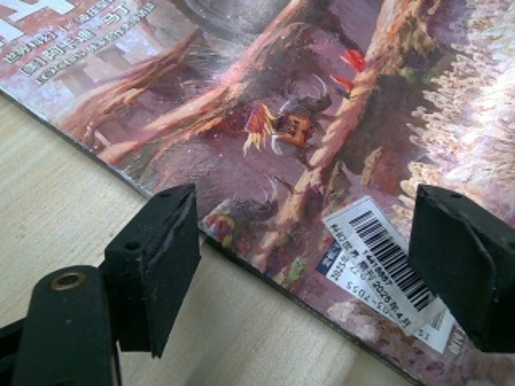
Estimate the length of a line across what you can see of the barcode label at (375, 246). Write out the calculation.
Actual span ≈ 4.0 cm
Endpoints: (348, 207), (427, 320)
Span in the image = √((427 − 348)² + (320 − 207)²) = 138 px
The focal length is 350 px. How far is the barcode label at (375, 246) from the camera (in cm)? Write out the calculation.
Depth = focal length × actual span ÷ span in the image = 350 × 4.0 ÷ 138 = 10.1 cm
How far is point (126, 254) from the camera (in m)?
0.062
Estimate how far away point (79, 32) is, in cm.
14.5
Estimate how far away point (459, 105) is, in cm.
14.4
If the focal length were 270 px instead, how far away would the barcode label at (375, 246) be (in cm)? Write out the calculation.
Depth = focal length × actual span ÷ span in the image = 270 × 4.0 ÷ 138 = 7.8 cm
